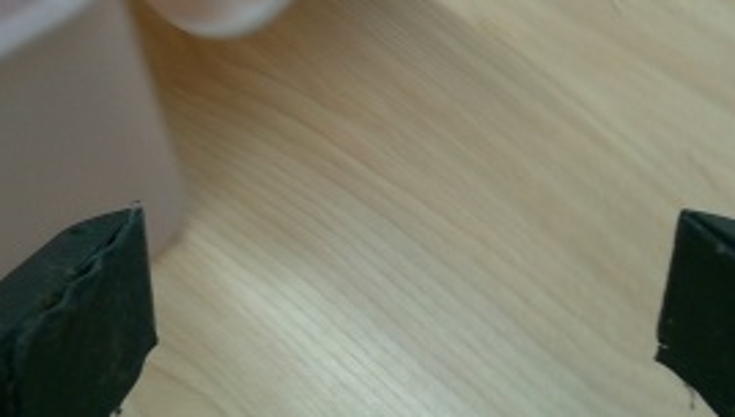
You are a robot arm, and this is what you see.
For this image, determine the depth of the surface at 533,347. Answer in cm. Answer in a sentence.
The depth of the surface at 533,347 is 22.1 cm.
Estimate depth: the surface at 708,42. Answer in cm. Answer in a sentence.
The distance between the lens and the surface at 708,42 is 30.2 cm.
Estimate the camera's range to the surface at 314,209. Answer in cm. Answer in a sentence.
From where the picture was taken, the surface at 314,209 is about 24.0 cm away.
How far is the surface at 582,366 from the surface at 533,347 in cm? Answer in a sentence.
Taking depth into account, the surface at 582,366 and the surface at 533,347 are 1.9 cm apart.
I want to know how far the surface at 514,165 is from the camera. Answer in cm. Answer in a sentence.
From the lens, the surface at 514,165 is about 25.7 cm away.
